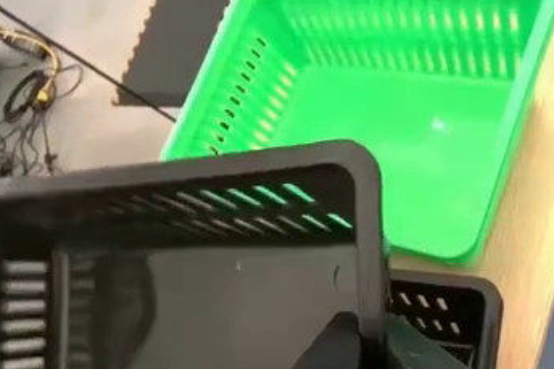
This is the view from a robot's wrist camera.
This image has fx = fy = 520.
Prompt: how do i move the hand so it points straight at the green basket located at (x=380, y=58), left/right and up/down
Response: 0.022 m right and 0.057 m up

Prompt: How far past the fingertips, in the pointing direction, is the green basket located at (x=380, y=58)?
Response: ~0.191 m

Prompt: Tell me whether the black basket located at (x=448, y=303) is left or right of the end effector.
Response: right

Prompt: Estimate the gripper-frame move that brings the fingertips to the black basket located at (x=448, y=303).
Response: 0.034 m right, 0.023 m down and 0.066 m forward

